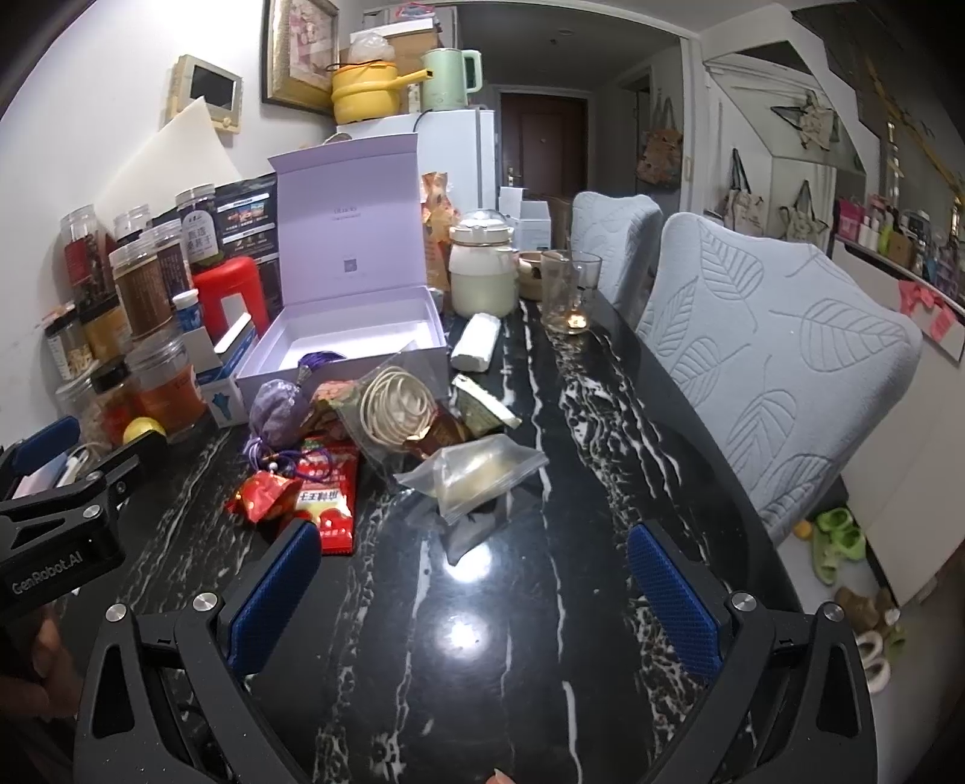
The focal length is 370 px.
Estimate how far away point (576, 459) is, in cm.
30.4
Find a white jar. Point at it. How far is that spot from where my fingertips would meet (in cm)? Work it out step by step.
Where the fingertips would meet: pixel (477, 514), depth ≈ 12.9 cm
White jar: pixel (484, 260), depth ≈ 48.3 cm
Ahead = object depth − fingertip depth = 48.3 − 12.9 = 35.4 cm
Right of the fingertips ≈ 1.2 cm
Down from the fingertips ≈ -24.5 cm
Straight-line distance = √(ahead² + right² + down²) = √(35.4² + 1.2² + (-24.5)²) = 43.1 cm
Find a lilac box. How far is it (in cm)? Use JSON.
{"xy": [356, 295], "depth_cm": 51.0}
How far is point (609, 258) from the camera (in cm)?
72.8
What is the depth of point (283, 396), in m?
0.301
